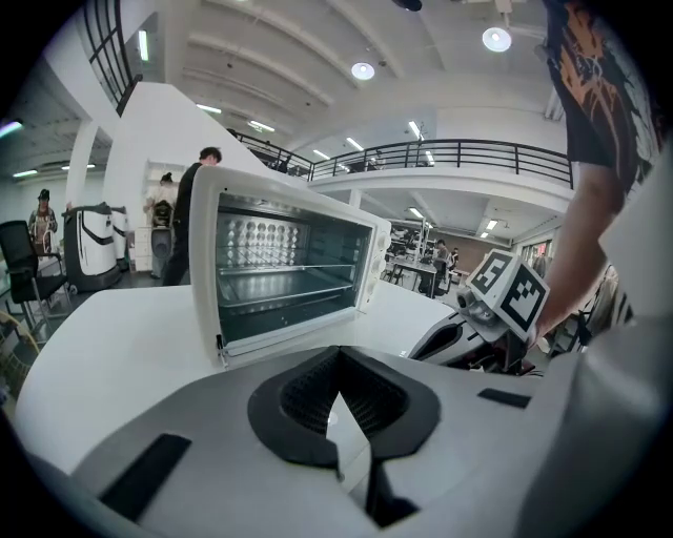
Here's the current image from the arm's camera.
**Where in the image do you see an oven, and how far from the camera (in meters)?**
285,268, 0.50 m

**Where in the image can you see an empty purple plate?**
Empty purple plate not visible.

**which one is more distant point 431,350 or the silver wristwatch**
Not in the image.

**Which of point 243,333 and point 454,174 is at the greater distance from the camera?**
point 454,174

